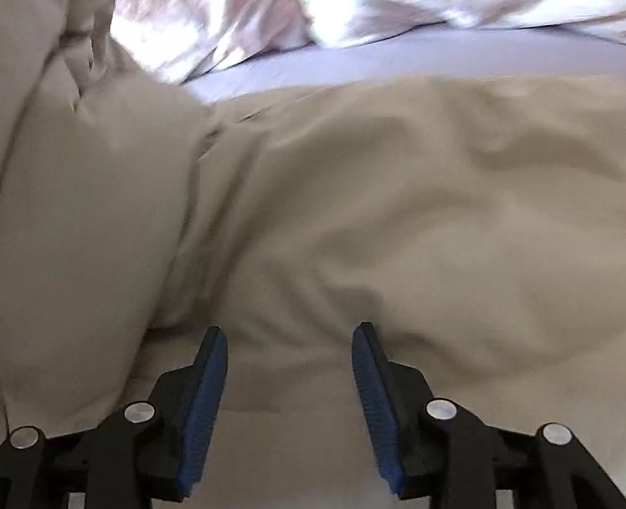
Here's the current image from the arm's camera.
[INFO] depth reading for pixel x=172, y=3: 26.6 centimeters.
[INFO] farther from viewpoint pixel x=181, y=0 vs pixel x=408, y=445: Pixel x=181, y=0.
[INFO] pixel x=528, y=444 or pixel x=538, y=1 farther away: Pixel x=538, y=1.
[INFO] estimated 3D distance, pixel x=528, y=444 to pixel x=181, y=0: 35.3 centimeters.
